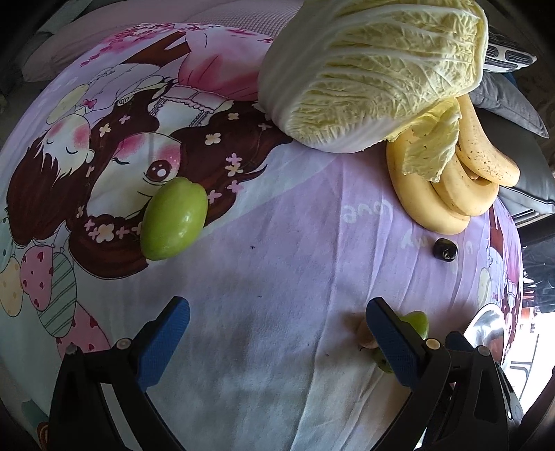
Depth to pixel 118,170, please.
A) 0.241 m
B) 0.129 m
B)
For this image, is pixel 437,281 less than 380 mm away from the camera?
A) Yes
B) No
A)
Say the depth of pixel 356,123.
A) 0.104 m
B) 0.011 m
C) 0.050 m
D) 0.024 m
A)
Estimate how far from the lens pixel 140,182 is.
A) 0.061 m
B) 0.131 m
B)
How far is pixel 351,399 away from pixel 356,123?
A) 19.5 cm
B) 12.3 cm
A)
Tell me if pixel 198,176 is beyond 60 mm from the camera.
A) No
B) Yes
B)
